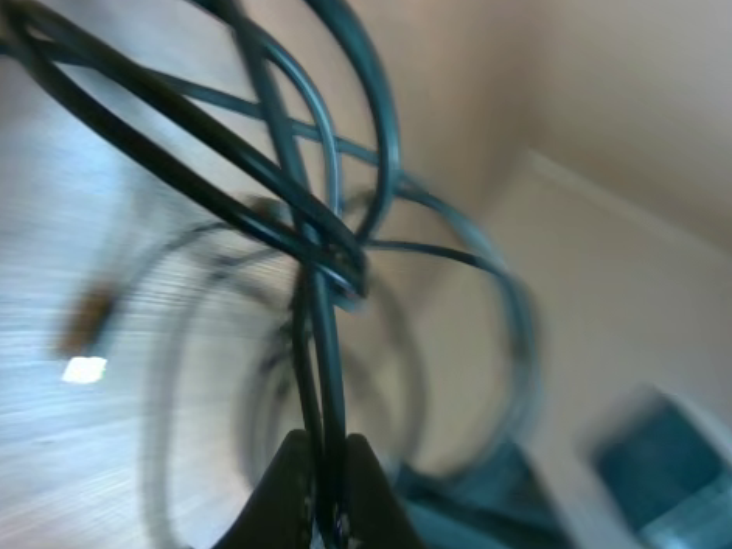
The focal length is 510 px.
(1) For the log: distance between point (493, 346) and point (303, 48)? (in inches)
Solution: Roughly 29.5 in
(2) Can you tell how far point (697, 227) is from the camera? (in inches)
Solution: Roughly 32.5 in
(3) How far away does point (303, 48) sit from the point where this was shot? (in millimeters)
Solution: Roughly 239 mm
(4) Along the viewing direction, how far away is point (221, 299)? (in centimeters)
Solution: Roughly 31.2 cm
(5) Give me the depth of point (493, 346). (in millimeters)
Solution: Roughly 904 mm
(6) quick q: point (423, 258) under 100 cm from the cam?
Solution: Yes
